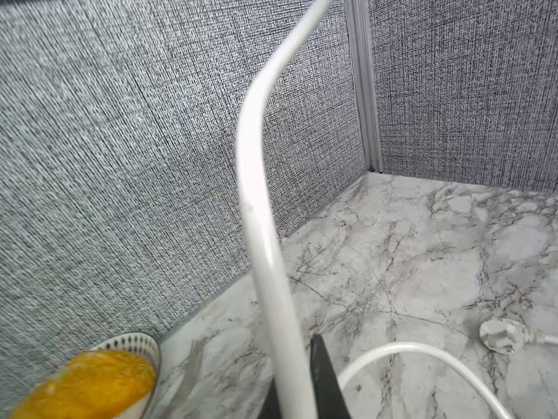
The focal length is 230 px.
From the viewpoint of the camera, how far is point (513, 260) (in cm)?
29.5

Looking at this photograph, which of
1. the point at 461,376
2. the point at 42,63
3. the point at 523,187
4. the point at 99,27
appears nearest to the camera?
the point at 461,376

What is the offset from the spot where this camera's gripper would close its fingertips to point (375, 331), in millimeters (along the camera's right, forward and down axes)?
(114, 189, 92)

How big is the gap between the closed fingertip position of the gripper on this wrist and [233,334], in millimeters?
295

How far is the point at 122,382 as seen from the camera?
0.286 metres

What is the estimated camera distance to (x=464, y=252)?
330 millimetres

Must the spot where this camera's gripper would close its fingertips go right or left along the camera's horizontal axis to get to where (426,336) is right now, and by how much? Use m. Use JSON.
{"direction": "right", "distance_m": 0.165}

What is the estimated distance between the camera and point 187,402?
0.964ft

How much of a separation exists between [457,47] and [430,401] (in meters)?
0.557

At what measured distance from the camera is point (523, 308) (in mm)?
244

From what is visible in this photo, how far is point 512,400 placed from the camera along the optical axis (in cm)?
19.1

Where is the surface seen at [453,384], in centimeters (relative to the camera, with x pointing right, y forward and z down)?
(17.5, 21.5, 16.3)

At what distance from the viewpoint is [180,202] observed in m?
0.418

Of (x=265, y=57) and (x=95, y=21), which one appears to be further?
(x=265, y=57)

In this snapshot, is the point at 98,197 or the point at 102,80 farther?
the point at 98,197

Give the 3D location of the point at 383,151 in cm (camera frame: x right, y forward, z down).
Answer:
(30.3, 65.1, -15.7)

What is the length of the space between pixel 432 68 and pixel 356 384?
61.1 cm

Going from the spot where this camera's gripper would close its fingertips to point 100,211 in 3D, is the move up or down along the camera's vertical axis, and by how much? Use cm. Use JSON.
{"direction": "up", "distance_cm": 4.9}

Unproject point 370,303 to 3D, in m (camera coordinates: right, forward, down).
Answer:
(0.130, 0.315, 0.123)

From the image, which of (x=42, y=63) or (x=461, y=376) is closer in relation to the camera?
(x=461, y=376)

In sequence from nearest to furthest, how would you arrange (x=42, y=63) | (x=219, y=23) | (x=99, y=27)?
(x=42, y=63), (x=99, y=27), (x=219, y=23)

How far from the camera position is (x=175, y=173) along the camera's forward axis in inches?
15.96

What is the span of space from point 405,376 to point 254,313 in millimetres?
220

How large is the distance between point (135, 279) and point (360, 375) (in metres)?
0.358

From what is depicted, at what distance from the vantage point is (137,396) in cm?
28.7

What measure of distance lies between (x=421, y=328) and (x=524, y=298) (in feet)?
0.419

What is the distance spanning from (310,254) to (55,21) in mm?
448
